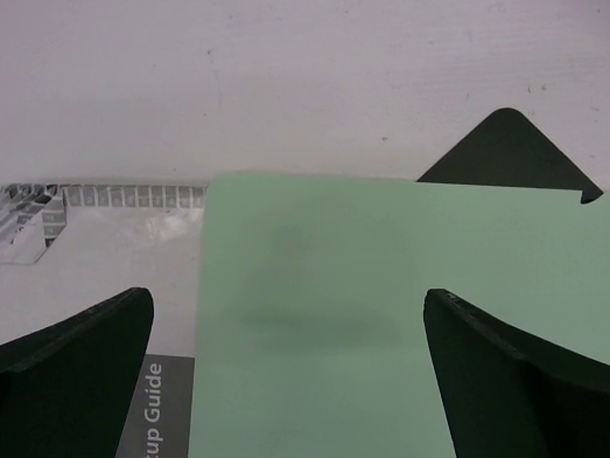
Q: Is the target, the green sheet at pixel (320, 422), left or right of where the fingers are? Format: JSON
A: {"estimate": "right"}
